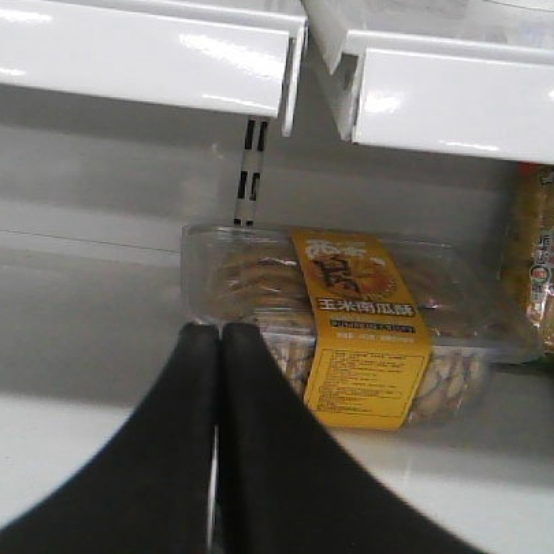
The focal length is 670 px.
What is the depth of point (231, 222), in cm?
63.9
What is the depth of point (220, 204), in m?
0.63
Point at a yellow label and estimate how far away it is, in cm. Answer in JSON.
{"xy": [360, 323], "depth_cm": 43.3}
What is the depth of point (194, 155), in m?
0.61
